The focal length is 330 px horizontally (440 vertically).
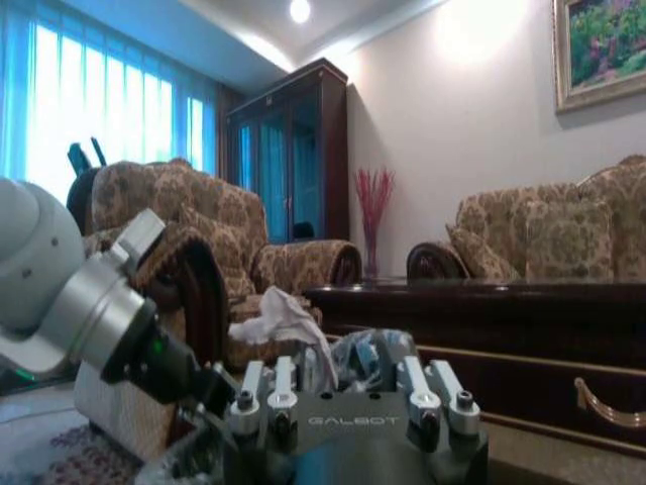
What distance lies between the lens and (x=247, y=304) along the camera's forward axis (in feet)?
4.17

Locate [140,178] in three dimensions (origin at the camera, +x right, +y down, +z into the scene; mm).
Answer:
(-881, -246, 1554)

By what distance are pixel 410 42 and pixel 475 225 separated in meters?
1.50

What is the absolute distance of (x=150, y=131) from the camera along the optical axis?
3525mm

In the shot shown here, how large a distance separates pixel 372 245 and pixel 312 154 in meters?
0.92

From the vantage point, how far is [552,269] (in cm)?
181.1

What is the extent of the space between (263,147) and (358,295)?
120.39 inches

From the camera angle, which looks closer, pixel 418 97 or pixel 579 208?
pixel 579 208

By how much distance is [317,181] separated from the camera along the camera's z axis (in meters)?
3.15

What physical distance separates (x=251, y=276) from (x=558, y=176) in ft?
7.00

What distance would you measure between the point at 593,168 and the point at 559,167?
0.594ft

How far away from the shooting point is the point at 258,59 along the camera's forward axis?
3505 millimetres

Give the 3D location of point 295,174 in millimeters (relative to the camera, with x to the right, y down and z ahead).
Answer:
(-312, -561, 3357)

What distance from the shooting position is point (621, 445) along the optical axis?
527 mm

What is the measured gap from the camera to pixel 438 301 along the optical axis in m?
0.71

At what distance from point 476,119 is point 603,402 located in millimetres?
2383

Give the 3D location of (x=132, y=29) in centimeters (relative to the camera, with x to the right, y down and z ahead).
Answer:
(-187.7, -158.5, 316.6)

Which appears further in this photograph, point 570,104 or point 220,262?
point 570,104

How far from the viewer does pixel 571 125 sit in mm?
2222

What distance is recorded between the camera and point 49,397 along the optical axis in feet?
6.29

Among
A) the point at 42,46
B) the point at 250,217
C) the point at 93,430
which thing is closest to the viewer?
the point at 93,430

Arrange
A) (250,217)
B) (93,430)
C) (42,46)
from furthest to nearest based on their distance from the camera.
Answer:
(42,46), (250,217), (93,430)
